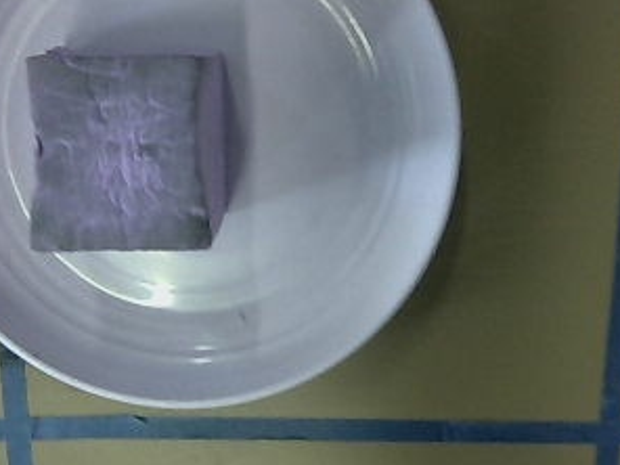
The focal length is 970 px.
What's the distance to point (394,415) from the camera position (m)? 0.391 metres
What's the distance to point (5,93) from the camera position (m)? 0.356 metres
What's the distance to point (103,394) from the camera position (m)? 0.359 metres
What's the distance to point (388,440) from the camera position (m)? 0.394 metres
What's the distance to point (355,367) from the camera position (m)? 0.387 metres
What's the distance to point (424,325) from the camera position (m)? 0.383 metres
